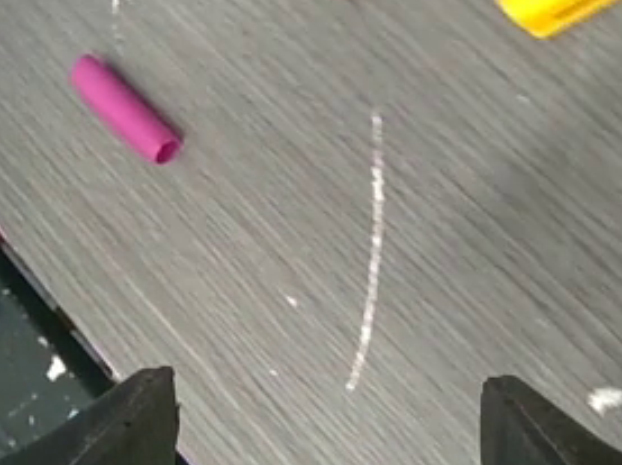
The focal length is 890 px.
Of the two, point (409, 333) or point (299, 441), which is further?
point (299, 441)

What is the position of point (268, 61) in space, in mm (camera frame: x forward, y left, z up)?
(258, 12, 49)

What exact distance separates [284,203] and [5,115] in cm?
11.5

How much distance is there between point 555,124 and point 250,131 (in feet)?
0.295

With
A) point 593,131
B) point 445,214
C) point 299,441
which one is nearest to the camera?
point 593,131

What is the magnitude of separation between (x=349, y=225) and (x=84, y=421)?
143 millimetres

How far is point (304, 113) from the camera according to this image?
0.254 m

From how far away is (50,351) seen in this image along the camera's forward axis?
308 mm

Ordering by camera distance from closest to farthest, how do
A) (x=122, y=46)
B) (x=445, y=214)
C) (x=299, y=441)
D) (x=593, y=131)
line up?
(x=593, y=131), (x=445, y=214), (x=299, y=441), (x=122, y=46)

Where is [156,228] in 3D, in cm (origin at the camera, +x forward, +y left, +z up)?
(28.3, 4.9, 0.1)

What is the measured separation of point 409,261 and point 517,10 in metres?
0.071

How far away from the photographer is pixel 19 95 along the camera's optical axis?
307mm

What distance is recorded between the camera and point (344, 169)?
0.249 metres

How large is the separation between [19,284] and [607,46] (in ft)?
0.710

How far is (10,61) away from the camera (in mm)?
308

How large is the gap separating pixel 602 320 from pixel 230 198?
0.374 feet

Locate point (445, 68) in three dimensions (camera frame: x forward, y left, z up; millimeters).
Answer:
(232, -35, 43)

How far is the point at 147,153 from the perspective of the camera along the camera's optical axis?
271mm

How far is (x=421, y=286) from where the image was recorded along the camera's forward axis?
240 millimetres

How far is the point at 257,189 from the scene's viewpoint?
0.863 ft

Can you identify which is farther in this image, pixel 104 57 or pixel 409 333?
pixel 104 57

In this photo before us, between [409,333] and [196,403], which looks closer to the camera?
[409,333]

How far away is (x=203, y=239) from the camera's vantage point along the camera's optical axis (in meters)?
0.274
